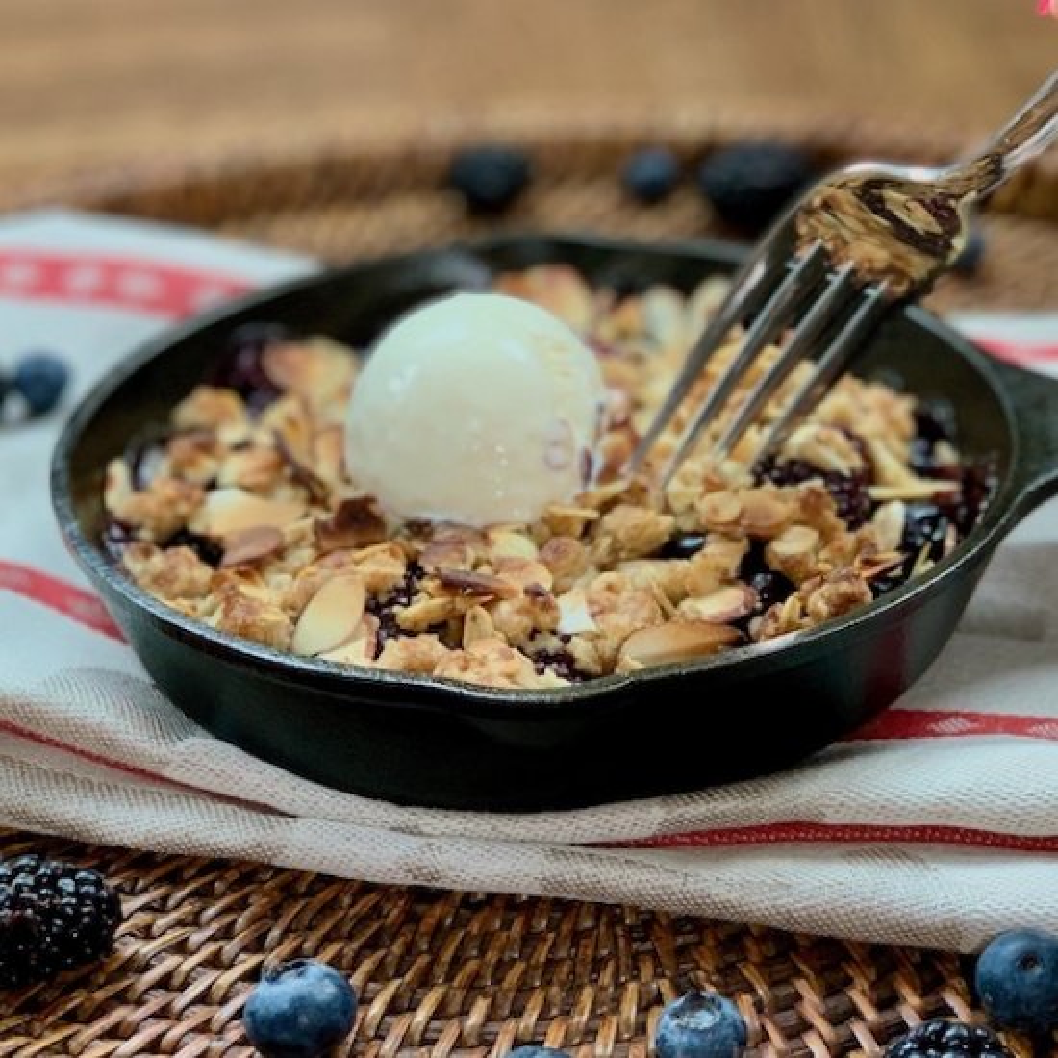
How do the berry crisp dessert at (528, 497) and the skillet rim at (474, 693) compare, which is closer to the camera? the skillet rim
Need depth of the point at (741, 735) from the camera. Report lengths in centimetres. 46.5 centimetres
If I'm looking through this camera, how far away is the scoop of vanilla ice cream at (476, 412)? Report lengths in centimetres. 51.4 centimetres
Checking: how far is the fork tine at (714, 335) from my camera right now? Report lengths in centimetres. 52.9 centimetres
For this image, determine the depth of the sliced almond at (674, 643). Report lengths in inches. 18.6 inches
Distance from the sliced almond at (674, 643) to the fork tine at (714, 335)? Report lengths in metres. 0.077 metres
